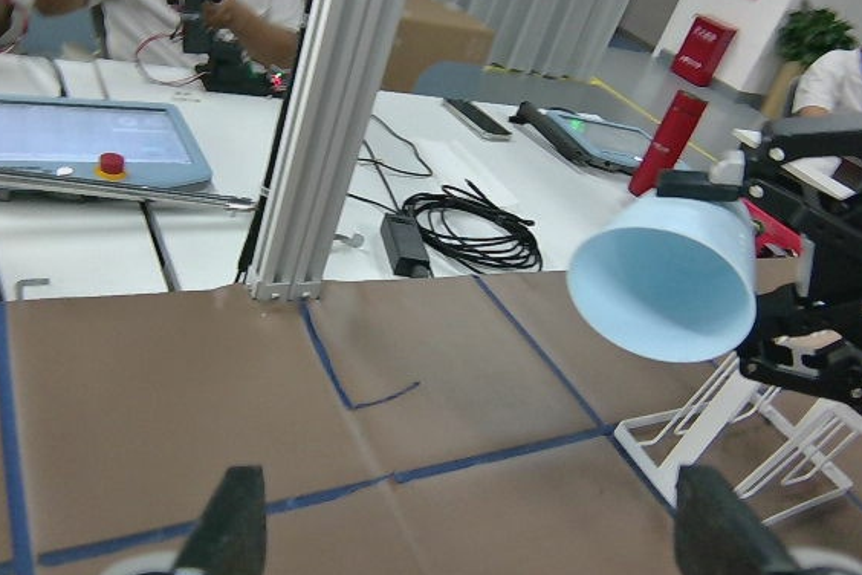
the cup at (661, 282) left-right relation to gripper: Right
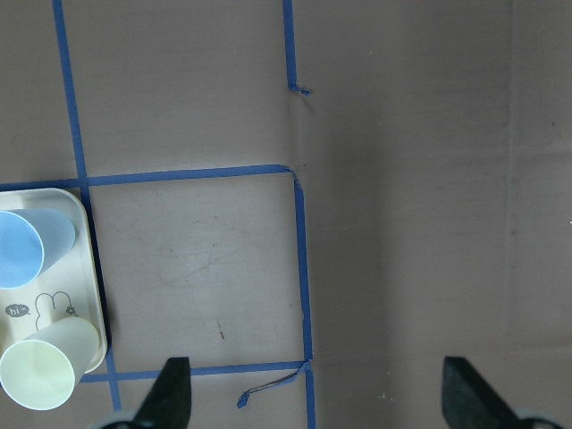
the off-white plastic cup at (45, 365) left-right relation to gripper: Left
